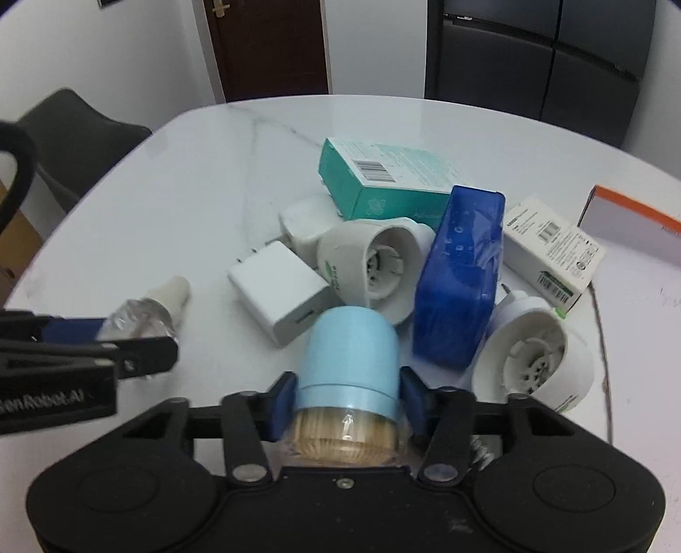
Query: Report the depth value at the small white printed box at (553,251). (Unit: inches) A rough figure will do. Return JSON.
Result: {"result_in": 6}
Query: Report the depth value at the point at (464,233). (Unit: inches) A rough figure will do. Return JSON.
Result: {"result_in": 5}
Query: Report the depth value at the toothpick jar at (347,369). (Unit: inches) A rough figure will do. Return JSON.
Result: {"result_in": 4}
